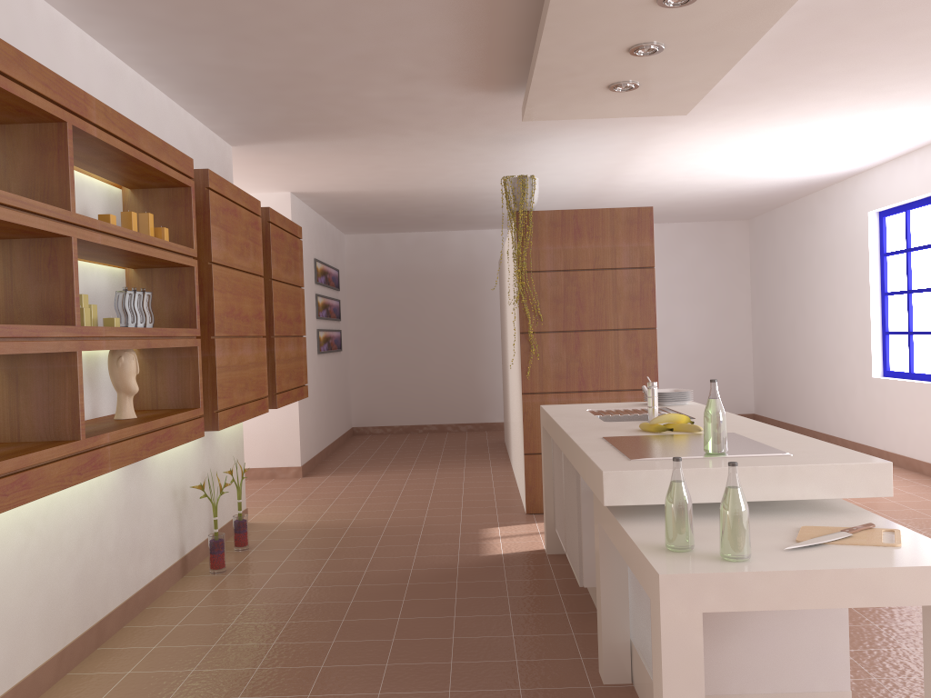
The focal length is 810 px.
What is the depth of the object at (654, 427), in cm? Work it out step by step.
Edges: (639, 425), (672, 429)
Real size ≈ 12.7 cm
Size in pixels = √((672 − 639)² + (429 − 425)²) = 33 px
Distance from the camera = focal length × real size / size in pixels = 810 × 12.7 / 33 = 311.7 cm
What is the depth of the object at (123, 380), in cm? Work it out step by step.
Edges: (122, 349), (126, 419)
Real size ≈ 26.4 cm
Size in pixels = √((126 − 122)² + (419 − 349)²) = 70 px
Distance from the camera = focal length × real size / size in pixels = 810 × 26.4 / 70 = 305.5 cm
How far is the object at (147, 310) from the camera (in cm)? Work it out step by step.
Edges: (145, 290), (148, 328)
Real size ≈ 15.4 cm
Size in pixels = √((148 − 145)² + (328 − 290)²) = 38 px
Distance from the camera = focal length × real size / size in pixels = 810 × 15.4 / 38 = 328.3 cm
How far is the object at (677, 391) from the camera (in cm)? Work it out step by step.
Edges: (658, 393), (693, 393)
Real size ≈ 18.2 cm
Size in pixels = 693 − 658 = 35 px
Distance from the camera = focal length × real size / size in pixels = 810 × 18.2 / 35 = 421.2 cm
